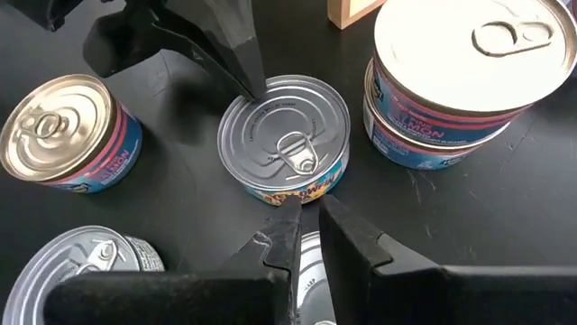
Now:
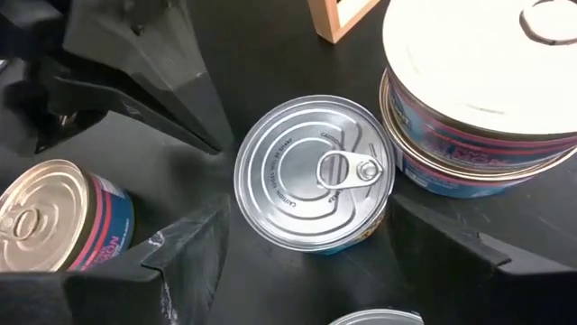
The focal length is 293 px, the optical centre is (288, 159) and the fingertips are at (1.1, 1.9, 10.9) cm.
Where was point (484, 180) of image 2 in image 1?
[428, 148]
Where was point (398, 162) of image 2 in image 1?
[369, 130]
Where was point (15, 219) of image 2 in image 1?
[37, 120]
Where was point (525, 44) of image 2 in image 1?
[471, 52]
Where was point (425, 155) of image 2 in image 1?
[389, 124]
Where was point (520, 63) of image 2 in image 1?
[465, 64]
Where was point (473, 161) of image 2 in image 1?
[422, 131]
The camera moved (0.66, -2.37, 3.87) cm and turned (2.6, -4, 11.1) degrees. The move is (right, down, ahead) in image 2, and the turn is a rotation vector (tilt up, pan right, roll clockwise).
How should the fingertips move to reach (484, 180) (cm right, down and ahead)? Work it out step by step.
In image 1: (428, 148)
Lens distortion: small
Without the rotation = (428, 148) rotated by (-2.6, 4, -11.1) degrees = (450, 131)
Shift in y = 131 - 180 = -49 px
Pixels from centre = 131 - 159 = -28 px
Depth = (focal length · move down - pixels from centre · move ahead) / shift = (293 · (-2.37) - (-28) · 3.87) / (-49) = (-694.41 - (-108.36)) / (-49) = -586.05 / (-49) = 12.0 cm
Right of the camera = (x - centre x) · depth / focal length = (484 - 288) · 12.0 / 293 = 8.0 cm
Down from the camera = (y - centre y) · depth / focal length = (180 - 159) · 12.0 / 293 = 0.9 cm
Offset = (right, down, depth) - fingertips = (8.0, 0.9, 12.0) - (1.1, 1.9, 10.9) = (6.9, -1.0, 1.1) cm
Between the fingers? no
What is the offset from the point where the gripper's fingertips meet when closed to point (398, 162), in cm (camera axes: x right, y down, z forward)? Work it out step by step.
In image 1: (369, 130)
Lens distortion: small
Without the rotation = (369, 130) rotated by (-2.6, 4, -11.1) degrees = (385, 126)
Shift in y = 126 - 162 = -36 px
Pixels from centre = 126 - 159 = -33 px
Depth = (focal length · move down - pixels from centre · move ahead) / shift = (293 · (-2.37) - (-33) · 3.87) / (-36) = (-694.41 - (-127.71)) / (-36) = -566.7 / (-36) = 15.7 cm
Right of the camera = (x - centre x) · depth / focal length = (398 - 288) · 15.7 / 293 = 5.9 cm
Down from the camera = (y - centre y) · depth / focal length = (162 - 159) · 15.7 / 293 = 0.2 cm
Offset = (right, down, depth) - fingertips = (5.9, 0.2, 15.7) - (1.1, 1.9, 10.9) = (4.8, -1.7, 4.8) cm
Between the fingers? no
